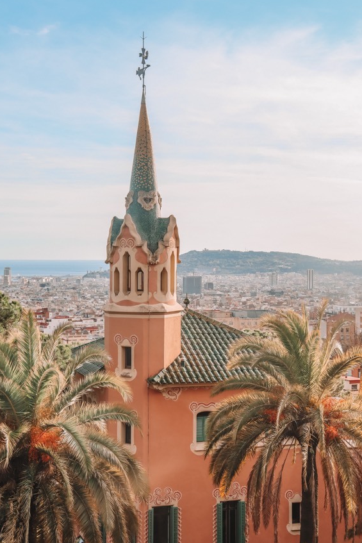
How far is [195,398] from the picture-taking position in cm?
1657

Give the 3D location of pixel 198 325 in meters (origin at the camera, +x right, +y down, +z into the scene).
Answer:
(0.50, 1.59, 18.69)

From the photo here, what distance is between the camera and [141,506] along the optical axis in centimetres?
1598

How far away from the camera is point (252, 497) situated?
41.0 feet

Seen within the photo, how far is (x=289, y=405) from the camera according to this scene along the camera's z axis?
41.9 ft

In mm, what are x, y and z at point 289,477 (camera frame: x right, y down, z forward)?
(2887, 5469, 17031)

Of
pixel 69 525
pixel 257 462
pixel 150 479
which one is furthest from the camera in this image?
pixel 150 479

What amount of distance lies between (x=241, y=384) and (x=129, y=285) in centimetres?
475

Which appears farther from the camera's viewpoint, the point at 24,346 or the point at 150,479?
the point at 150,479

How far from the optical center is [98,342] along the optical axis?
2050cm

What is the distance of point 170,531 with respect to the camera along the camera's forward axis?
16.2 meters

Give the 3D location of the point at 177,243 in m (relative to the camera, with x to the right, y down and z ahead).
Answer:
(-0.09, -0.75, 17.59)

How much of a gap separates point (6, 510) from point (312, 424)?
19.2 ft

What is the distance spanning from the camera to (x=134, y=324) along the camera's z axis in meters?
16.7

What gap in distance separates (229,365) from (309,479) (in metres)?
2.79

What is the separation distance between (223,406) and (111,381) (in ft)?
8.42

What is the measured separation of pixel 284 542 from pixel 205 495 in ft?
8.47

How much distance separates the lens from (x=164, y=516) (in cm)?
1629

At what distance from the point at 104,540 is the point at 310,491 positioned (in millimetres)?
6252

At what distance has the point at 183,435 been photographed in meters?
16.5

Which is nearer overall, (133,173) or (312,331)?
(312,331)

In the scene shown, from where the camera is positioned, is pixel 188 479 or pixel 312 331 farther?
pixel 188 479

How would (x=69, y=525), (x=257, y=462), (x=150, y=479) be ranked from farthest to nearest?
(x=150, y=479) → (x=257, y=462) → (x=69, y=525)
